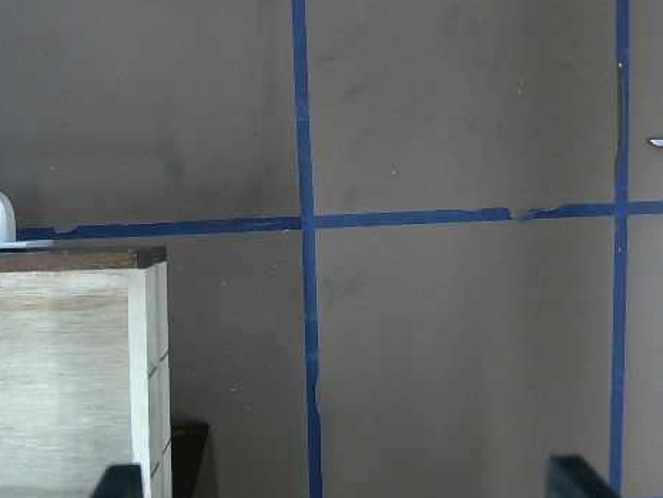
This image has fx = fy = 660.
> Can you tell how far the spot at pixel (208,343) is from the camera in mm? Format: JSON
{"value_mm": 508}
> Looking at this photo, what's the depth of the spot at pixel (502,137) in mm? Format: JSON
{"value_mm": 503}
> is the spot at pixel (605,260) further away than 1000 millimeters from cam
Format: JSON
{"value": false}
